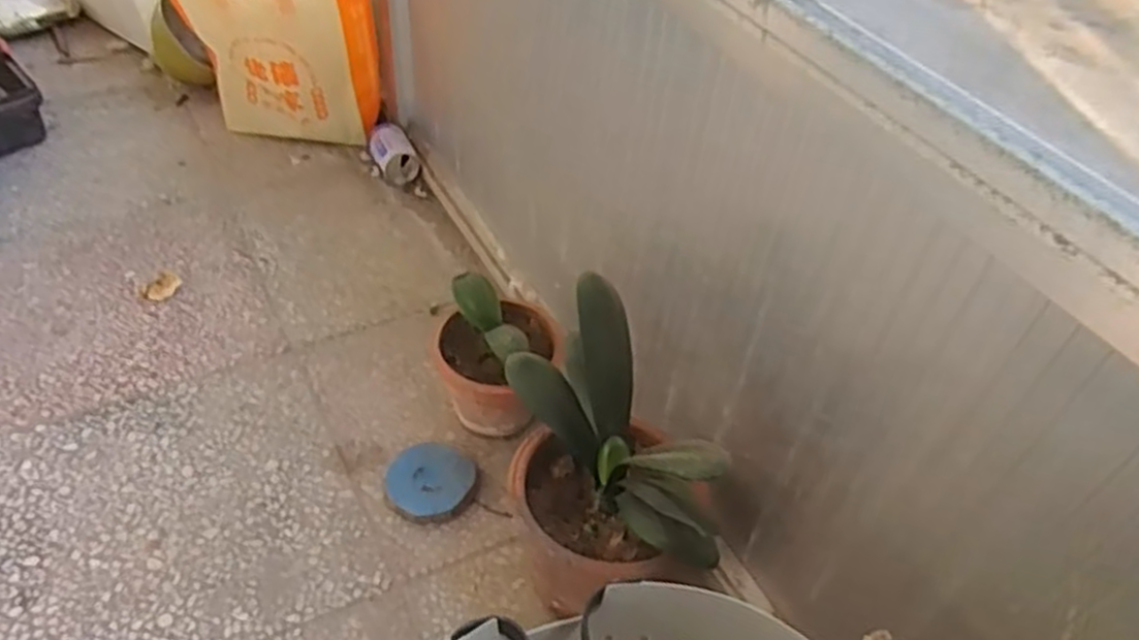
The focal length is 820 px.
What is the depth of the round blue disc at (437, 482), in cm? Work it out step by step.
Opposite edges: (383, 482), (478, 482)
Physical size ≈ 11.4 cm
Size in the image = 478 - 383 = 95 px
Distance from the camera = focal length · physical size / size in the image = 820 · 11.4 / 95 = 98.4 cm
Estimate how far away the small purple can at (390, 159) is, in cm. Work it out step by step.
Opposite edges: (375, 126), (412, 184)
Physical size ≈ 11.7 cm
Size in the image = √((412 - 375)² + (184 - 126)²) = 69 px
Distance from the camera = focal length · physical size / size in the image = 820 · 11.7 / 69 = 139.0 cm
